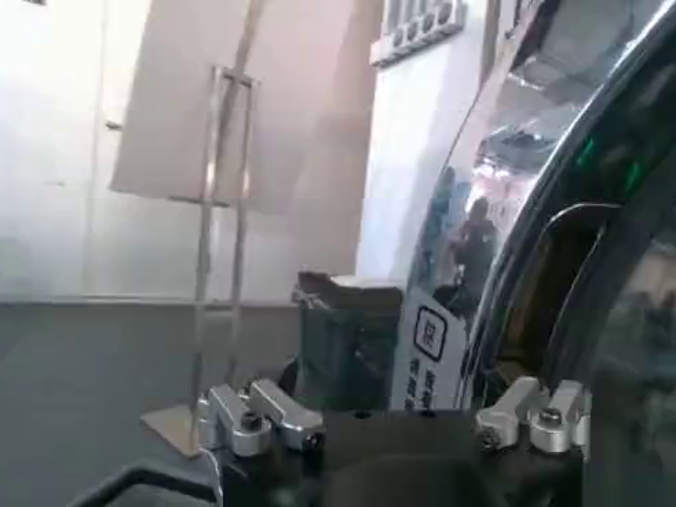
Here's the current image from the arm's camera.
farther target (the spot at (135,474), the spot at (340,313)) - The spot at (340,313)
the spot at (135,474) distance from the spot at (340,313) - 0.84 m
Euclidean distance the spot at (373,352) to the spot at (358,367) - 0.07 m
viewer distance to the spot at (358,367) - 1.54 m
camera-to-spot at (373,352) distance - 1.55 m
